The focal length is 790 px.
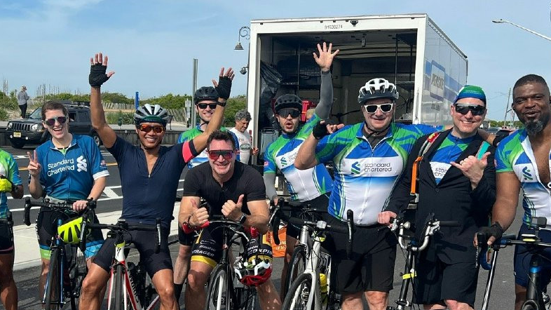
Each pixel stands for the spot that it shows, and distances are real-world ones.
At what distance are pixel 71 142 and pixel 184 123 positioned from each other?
53.6 meters

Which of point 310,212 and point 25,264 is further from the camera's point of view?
point 25,264

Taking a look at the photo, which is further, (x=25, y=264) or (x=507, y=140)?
(x=25, y=264)

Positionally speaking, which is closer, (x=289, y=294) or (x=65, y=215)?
(x=289, y=294)

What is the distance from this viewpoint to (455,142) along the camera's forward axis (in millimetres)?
5331

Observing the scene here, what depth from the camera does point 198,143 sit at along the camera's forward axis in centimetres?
606

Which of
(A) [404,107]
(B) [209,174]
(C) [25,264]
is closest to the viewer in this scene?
(B) [209,174]

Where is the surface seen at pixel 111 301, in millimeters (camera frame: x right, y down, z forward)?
(-1215, 1079, 5728)

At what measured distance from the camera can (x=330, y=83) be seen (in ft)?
19.1

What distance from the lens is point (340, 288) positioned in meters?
5.64

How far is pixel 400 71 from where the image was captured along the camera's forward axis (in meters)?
17.5

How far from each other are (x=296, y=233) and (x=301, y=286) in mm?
1298

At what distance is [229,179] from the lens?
19.1 ft

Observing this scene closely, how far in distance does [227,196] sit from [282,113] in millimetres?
1448

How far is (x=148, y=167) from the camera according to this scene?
5793 mm

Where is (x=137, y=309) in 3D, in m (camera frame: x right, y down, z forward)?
(-1.06, 1.19, 5.96)

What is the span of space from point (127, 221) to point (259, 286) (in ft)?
3.59

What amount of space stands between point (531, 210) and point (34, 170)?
3.79 m

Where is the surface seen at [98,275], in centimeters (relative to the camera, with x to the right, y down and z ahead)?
(-126, 86, 553)

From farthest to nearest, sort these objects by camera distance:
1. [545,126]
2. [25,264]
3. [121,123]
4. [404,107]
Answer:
[121,123], [404,107], [25,264], [545,126]

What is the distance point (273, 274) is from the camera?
29.9ft

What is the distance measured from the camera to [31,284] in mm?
8086

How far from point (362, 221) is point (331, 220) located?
9.5 inches
